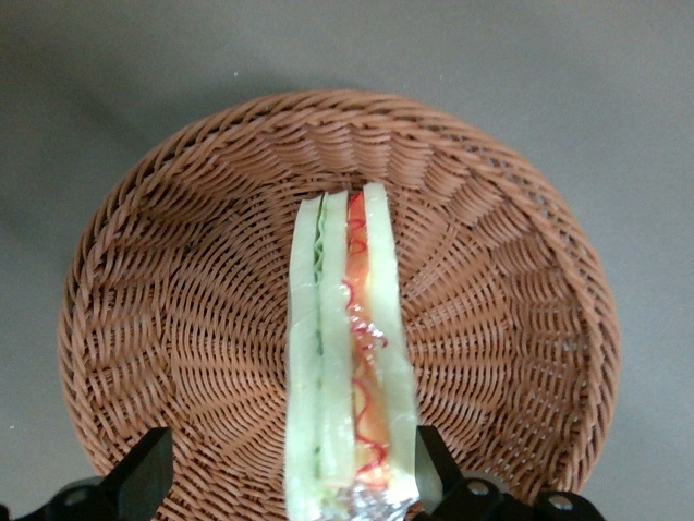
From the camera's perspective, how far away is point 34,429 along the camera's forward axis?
0.293m

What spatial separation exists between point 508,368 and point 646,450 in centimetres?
12.2

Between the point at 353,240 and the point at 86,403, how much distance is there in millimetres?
175

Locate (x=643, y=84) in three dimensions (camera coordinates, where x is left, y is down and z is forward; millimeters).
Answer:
(-164, -98, 233)

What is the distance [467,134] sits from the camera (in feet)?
0.617

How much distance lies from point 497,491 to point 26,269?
0.298 meters

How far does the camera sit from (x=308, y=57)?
9.33 inches

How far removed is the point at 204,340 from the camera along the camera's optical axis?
26.1cm

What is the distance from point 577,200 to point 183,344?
10.01 inches

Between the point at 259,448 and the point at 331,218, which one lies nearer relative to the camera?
the point at 331,218

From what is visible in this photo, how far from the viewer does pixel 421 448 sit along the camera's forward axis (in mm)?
134

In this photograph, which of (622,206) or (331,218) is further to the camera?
(622,206)

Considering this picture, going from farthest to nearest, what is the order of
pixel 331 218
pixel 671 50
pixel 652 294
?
pixel 652 294
pixel 671 50
pixel 331 218

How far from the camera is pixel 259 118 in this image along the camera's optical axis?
0.191 meters

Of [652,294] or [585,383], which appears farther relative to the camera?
[652,294]

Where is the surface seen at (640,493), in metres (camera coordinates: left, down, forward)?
(-0.201, 0.160, 0.286)

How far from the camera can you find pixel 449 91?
0.238 m

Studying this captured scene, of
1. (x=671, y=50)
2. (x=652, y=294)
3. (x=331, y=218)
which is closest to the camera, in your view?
(x=331, y=218)

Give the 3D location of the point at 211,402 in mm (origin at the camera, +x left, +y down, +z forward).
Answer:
(87, 92, 271)

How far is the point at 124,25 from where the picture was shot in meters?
0.237

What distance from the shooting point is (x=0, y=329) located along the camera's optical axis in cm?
27.8

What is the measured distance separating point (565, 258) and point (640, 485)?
20.4 centimetres

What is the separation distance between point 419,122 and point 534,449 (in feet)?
0.631
